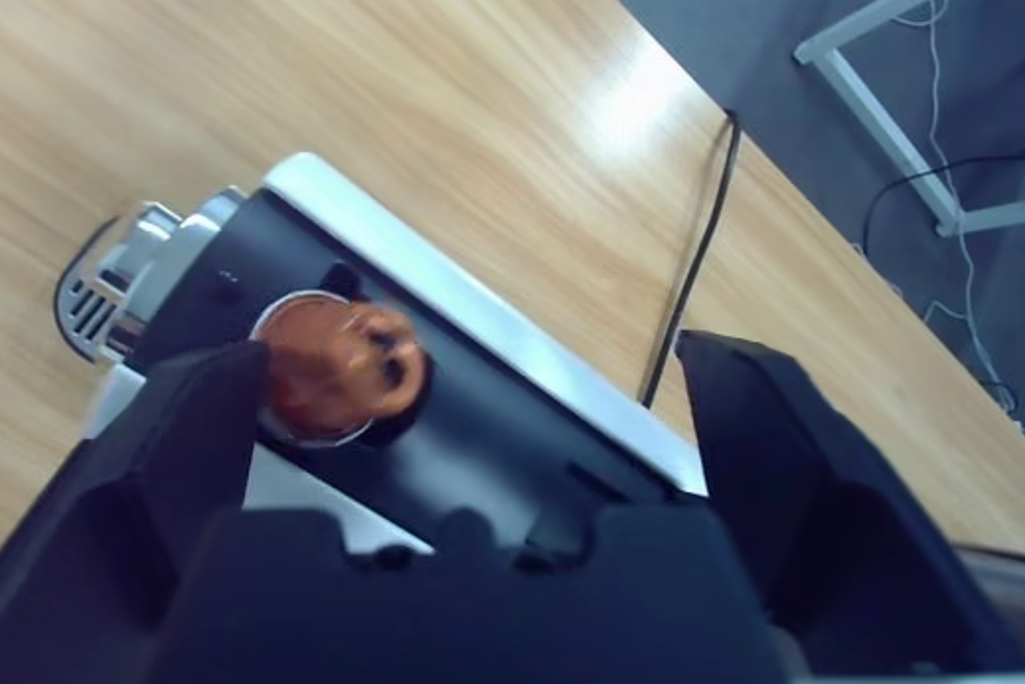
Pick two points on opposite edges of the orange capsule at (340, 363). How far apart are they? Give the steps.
Actual span: about 3.4 cm
Edges: (330, 293), (352, 440)
Apparent span = sqrt((352 - 330)^2 + (440 - 293)^2) = 149 px
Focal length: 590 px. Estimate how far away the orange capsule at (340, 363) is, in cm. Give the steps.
Depth = focal length * actual span / apparent span = 590 * 3.4 / 149 = 13.5 cm
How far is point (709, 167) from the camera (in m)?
0.458
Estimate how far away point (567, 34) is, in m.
0.414
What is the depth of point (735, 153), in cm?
45.4
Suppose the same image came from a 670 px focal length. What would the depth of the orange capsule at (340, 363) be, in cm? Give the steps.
Depth = focal length * actual span / apparent span = 670 * 3.4 / 149 = 15.3 cm
